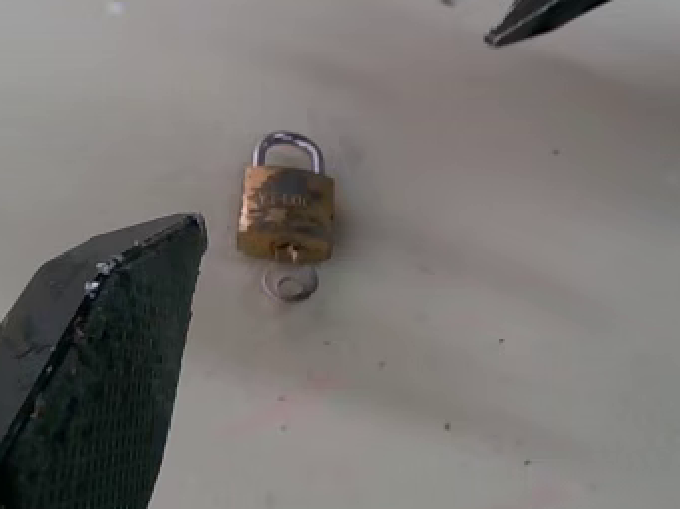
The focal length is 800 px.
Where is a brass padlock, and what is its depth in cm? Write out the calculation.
Location: (291, 205)
Edge pixels: (241, 197), (335, 197)
Span in pixels = 335 - 241 = 94 px
Real span ≈ 2.3 cm
Distance from the camera = focal length × real span / span in pixels = 800 × 2.3 / 94 = 19.6 cm
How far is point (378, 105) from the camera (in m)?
0.247
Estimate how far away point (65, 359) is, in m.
0.065
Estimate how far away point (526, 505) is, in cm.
15.8
